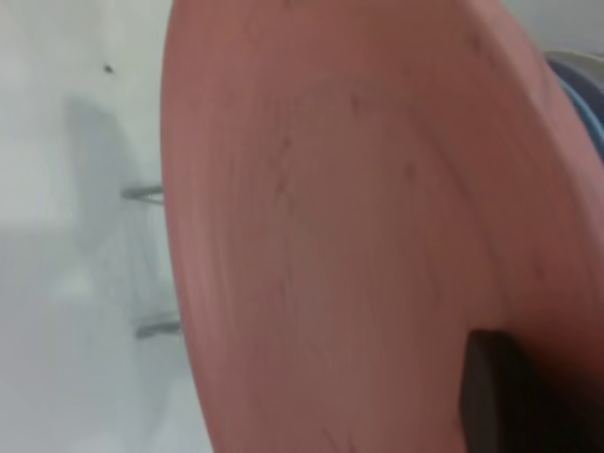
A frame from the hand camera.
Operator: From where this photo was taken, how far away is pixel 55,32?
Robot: 12.9 in
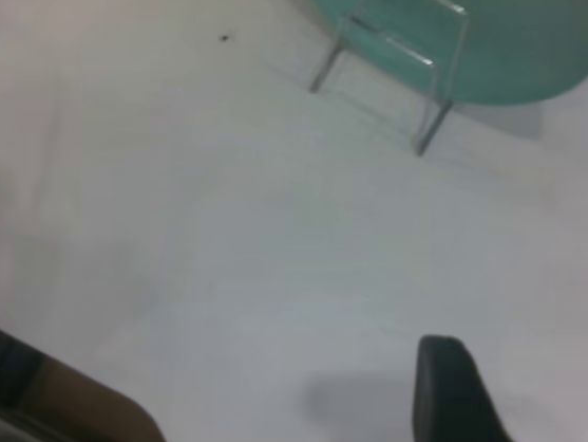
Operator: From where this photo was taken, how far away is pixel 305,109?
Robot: 17.4 in
